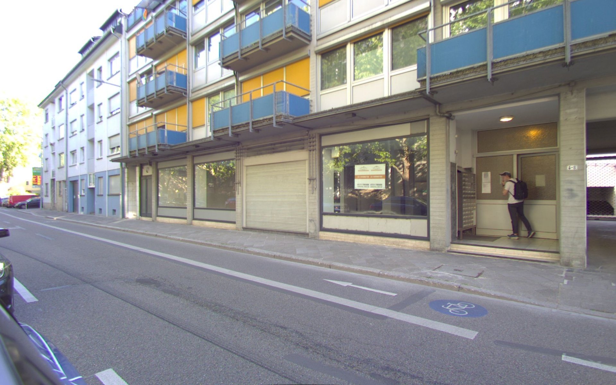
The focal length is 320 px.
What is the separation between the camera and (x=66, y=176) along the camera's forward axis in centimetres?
3138

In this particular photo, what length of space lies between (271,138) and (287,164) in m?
1.20

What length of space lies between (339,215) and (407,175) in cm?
1122

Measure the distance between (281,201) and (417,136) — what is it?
5.26m

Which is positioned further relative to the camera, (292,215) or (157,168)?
(157,168)

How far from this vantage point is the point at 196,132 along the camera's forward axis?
15.6m

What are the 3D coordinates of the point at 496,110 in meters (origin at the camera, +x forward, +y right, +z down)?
(7.47, 4.51, -1.83)

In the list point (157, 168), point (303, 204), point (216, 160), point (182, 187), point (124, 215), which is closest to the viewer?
point (303, 204)

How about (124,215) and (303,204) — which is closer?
(303,204)

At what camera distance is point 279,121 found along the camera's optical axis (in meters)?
9.65

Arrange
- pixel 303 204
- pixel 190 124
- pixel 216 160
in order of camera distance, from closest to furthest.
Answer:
1. pixel 303 204
2. pixel 216 160
3. pixel 190 124

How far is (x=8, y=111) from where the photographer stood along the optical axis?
258 feet

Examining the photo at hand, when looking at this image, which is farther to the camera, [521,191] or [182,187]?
[182,187]

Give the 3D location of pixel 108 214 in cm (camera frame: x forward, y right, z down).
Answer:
(2350, -1432, 162)

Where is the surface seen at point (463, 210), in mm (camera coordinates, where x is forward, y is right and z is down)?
(8323, 4156, 494)

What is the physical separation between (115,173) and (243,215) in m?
14.4

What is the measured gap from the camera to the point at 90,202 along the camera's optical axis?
2741 cm

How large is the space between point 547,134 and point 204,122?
1307 centimetres

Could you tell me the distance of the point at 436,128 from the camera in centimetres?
790

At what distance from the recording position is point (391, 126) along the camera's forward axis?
346 inches

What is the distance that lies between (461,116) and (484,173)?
2295mm

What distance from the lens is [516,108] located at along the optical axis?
735cm

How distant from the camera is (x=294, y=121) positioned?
32.0ft
